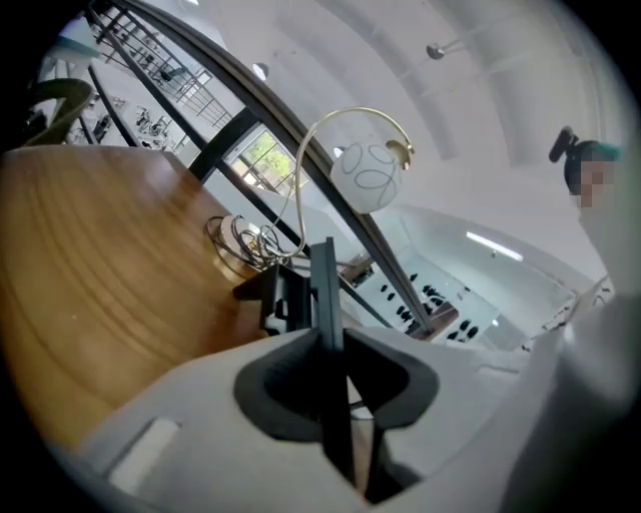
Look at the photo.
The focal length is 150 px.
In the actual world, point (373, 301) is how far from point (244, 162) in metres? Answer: Around 6.72 m, point to point.
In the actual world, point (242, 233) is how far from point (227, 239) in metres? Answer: Around 0.05 m, point to point.
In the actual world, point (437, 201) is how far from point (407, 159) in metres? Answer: Around 2.45 m, point to point.
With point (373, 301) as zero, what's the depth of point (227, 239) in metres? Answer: -3.88 m.
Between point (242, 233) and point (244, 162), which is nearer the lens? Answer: point (242, 233)
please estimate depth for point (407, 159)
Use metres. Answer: It's roughly 0.25 m from the lens.
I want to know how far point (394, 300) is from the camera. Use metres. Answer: That's 3.68 m.
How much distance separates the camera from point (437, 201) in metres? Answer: Depth: 2.00 m.
